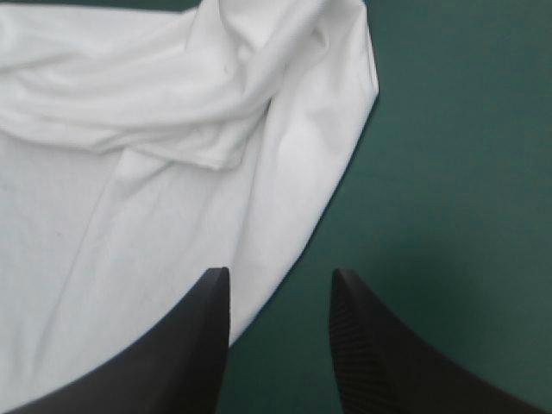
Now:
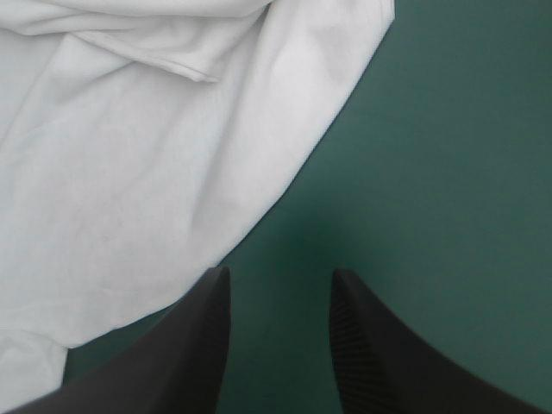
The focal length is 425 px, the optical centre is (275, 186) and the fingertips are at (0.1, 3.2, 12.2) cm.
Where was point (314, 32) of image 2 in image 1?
[310, 115]
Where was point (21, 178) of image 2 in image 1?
[100, 261]
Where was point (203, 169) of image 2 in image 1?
[233, 239]
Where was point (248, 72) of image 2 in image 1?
[259, 156]
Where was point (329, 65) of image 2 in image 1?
[326, 140]
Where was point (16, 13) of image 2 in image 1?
[89, 139]
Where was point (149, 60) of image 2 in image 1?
[182, 159]
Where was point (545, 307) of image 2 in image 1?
out of view
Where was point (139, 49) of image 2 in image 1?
[175, 151]
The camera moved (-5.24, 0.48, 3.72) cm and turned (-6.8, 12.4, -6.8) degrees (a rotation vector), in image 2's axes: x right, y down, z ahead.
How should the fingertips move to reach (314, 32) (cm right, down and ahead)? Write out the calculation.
Match in image 1: (310, 115)
Lens distortion: small
With the camera's turn undone = (310, 115) rotated by (6.8, -12.4, 6.8) degrees = (229, 61)
Parallax in x = 229 - 314 = -85 px
Pixels from centre = 229 - 275 = -46 px
Depth = (focal length · move right - pixels from centre · move ahead) / parallax = (425 · (-5.24) - (-46) · 3.72) / (-85) = (-2227 - (-171.12)) / (-85) = -2055.88 / (-85) = 24.2 cm
Right of the camera = (x - centre x) · depth / focal length = (314 - 275) · 24.2 / 425 = 2.2 cm
Down from the camera = (y - centre y) · depth / focal length = (32 - 186) · 24.2 / 425 = -8.8 cm
Offset = (right, down, depth) - fingertips = (2.2, -8.8, 24.2) - (0.1, 3.2, 12.2) = (2.1, -12.0, 12.0) cm
Between the fingers? no
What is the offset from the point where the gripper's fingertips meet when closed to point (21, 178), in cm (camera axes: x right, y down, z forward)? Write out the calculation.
Match in image 1: (100, 261)
Lens distortion: small
With the camera's turn undone = (100, 261) rotated by (6.8, -12.4, 6.8) degrees = (-23, 186)
Parallax in x = -23 - 21 = -44 px
Pixels from centre = -23 - 275 = -298 px
Depth = (focal length · move right - pixels from centre · move ahead) / parallax = (425 · (-5.24) - (-298) · 3.72) / (-44) = (-2227 - (-1108.56)) / (-44) = -1118.44 / (-44) = 25.4 cm
Right of the camera ≈ -14.9 cm
Down from the camera ≈ -0.5 cm
Offset = (right, down, depth) - fingertips = (-14.9, -0.5, 25.4) - (0.1, 3.2, 12.2) = (-15.0, -3.7, 13.2) cm
Between the fingers? no
